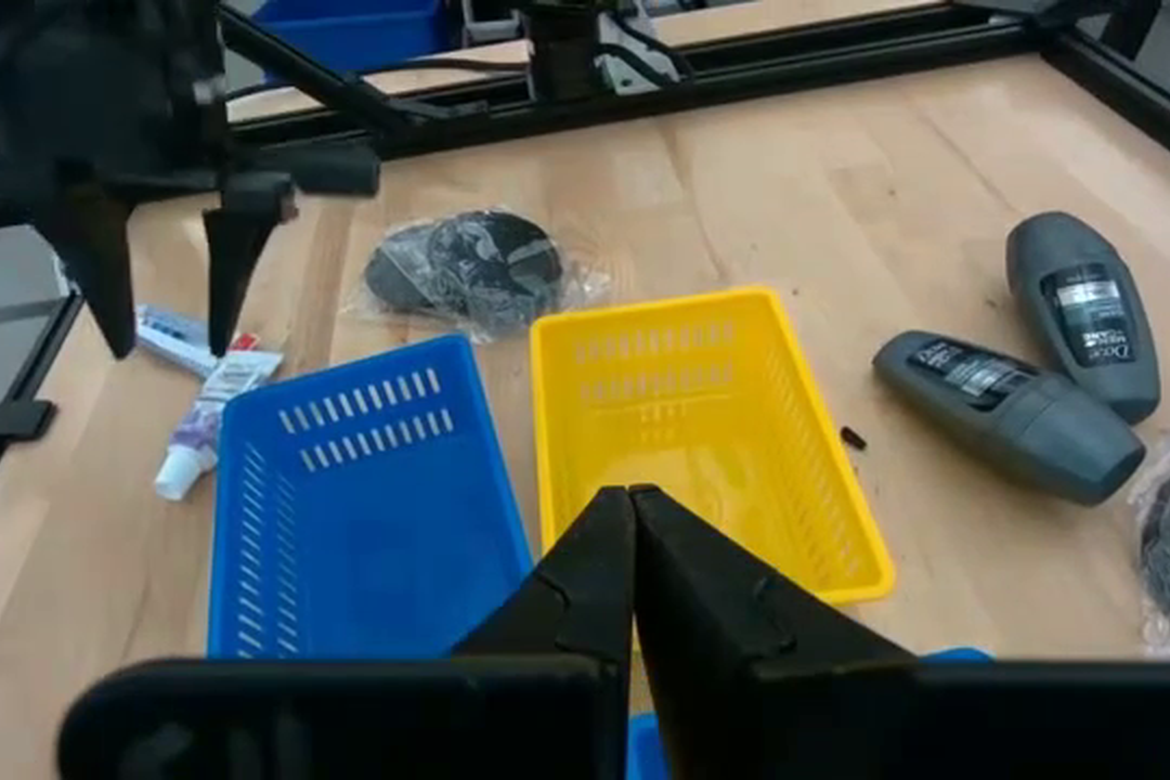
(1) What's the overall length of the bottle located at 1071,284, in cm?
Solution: That's around 11.1 cm.
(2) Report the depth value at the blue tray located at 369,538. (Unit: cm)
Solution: Looks like 32.4 cm.
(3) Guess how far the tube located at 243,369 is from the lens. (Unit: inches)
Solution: About 15.5 in from the camera.
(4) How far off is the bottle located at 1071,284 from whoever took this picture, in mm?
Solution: Looks like 326 mm.
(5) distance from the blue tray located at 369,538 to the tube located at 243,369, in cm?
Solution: About 14.0 cm.
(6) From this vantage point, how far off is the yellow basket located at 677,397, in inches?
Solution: The yellow basket located at 677,397 sits about 13.7 in away.
